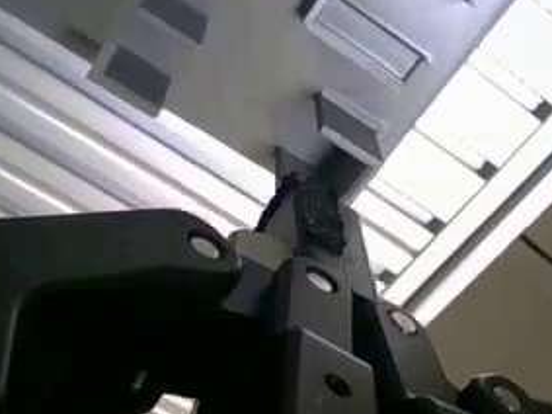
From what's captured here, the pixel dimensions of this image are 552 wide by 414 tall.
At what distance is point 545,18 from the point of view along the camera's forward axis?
350 mm

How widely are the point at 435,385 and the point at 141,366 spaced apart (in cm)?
4.2

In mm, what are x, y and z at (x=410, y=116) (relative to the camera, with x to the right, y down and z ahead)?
(63, -42, 365)

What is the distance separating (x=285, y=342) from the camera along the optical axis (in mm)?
96

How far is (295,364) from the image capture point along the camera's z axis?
9.1 centimetres

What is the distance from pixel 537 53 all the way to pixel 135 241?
0.989 feet

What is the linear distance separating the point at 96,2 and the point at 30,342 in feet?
0.449

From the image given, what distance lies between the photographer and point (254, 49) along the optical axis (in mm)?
349

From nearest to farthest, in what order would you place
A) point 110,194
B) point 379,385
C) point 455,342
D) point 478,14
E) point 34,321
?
point 34,321 < point 379,385 < point 478,14 < point 110,194 < point 455,342

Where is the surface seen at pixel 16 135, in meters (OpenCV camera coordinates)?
(-0.126, -0.034, 0.380)

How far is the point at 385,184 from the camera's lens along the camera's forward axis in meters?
0.394

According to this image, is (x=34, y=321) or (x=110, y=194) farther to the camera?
(x=110, y=194)

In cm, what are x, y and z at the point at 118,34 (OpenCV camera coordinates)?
(-4.2, -4.6, 20.9)

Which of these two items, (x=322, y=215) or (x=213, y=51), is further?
(x=213, y=51)

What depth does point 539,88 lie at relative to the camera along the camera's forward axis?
36.6 cm

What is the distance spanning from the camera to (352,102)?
0.361 metres

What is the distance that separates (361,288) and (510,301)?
1315mm

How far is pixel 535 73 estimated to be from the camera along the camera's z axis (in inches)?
14.27

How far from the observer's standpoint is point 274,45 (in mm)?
349

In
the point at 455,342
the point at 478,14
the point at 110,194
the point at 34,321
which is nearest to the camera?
the point at 34,321

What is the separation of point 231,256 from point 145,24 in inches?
9.90

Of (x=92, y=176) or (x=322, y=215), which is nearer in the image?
(x=322, y=215)

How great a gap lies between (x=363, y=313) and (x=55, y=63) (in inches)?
10.98
